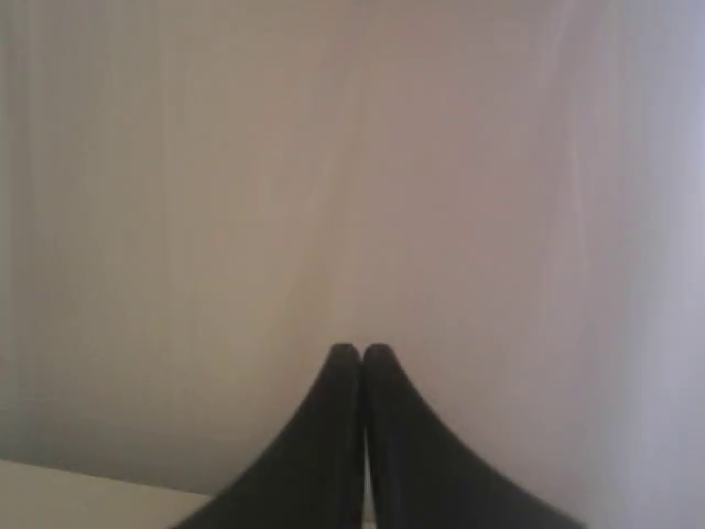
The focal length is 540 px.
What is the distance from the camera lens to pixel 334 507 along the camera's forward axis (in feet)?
0.208

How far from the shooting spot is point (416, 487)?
0.067 meters

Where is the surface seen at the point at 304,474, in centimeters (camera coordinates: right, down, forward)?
(-0.6, 3.2, 7.4)

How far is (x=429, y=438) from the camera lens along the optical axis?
0.085 metres

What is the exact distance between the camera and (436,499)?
6.4cm

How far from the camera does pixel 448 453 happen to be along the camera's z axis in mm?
76

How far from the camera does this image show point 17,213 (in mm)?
730

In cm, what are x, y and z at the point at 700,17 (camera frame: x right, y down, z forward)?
(34.6, -22.2, 54.2)

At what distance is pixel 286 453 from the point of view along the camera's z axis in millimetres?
82

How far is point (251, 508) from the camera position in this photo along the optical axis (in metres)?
0.064

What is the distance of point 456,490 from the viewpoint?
0.216 feet

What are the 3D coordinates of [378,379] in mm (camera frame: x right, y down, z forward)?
(5, 25, 99)
